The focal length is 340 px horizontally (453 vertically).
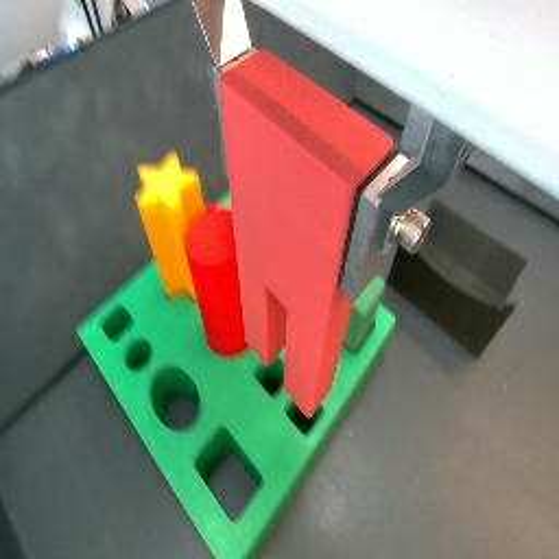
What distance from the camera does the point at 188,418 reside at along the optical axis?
0.348 metres

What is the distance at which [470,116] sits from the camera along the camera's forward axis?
63 mm

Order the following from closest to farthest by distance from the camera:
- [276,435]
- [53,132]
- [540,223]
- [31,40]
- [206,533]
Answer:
[206,533], [276,435], [53,132], [540,223], [31,40]

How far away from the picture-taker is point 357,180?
111 mm

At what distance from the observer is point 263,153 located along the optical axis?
0.137m

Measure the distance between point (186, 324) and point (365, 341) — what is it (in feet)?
0.584

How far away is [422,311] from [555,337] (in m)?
0.150

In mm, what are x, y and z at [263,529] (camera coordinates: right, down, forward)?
(-7, 143, 261)

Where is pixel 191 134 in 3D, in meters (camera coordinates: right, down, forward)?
(-0.107, -0.145, 0.445)

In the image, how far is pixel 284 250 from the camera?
160 millimetres

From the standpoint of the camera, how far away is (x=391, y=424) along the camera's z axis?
346mm

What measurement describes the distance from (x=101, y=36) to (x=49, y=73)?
67mm

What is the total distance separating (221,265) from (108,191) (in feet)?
0.727

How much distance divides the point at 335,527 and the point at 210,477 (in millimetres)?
119

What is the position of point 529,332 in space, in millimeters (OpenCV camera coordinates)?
(298, 44, 393)

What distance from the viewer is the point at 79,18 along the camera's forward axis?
1.815 ft

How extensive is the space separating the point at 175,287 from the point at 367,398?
0.218m

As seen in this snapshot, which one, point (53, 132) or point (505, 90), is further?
point (53, 132)

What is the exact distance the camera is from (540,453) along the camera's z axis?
0.331 m

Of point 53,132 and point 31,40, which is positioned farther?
point 31,40

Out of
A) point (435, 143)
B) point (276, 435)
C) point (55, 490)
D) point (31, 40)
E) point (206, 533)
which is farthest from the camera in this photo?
point (31, 40)

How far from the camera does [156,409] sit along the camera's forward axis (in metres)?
0.322

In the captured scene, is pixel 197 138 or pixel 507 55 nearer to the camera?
pixel 507 55
